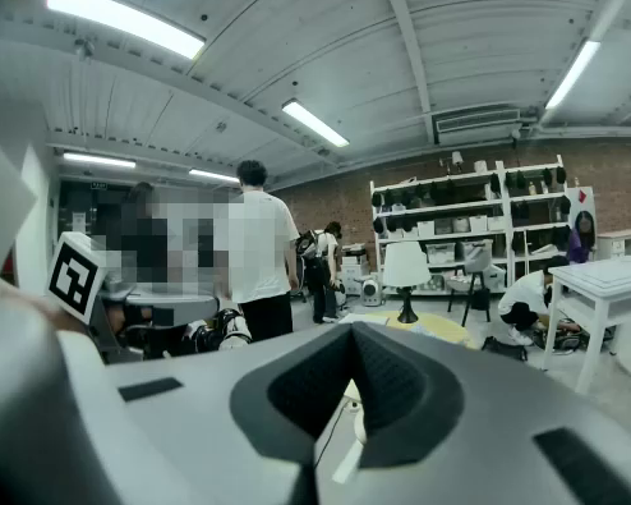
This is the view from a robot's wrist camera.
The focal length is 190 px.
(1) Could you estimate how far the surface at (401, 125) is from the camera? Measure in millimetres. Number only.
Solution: 2624
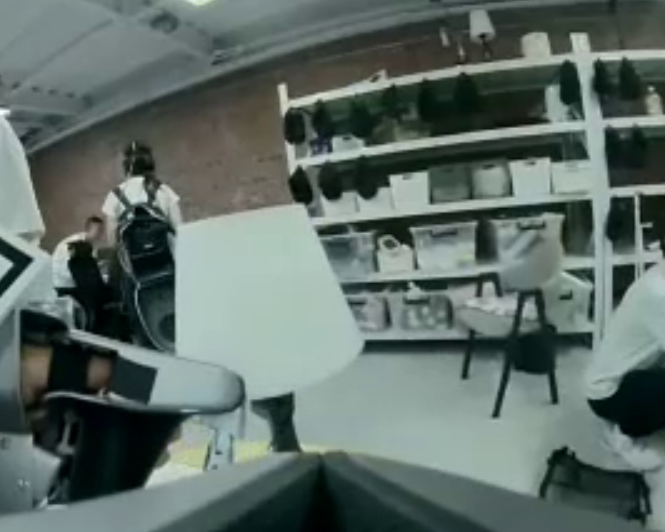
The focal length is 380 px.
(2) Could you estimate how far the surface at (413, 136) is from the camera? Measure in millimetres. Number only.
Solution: 2445
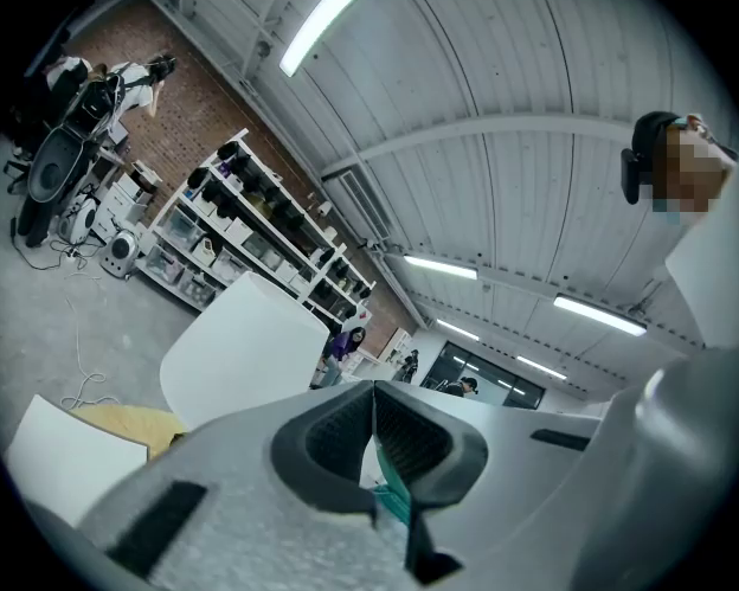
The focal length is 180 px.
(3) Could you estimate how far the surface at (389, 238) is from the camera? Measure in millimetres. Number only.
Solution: 3492
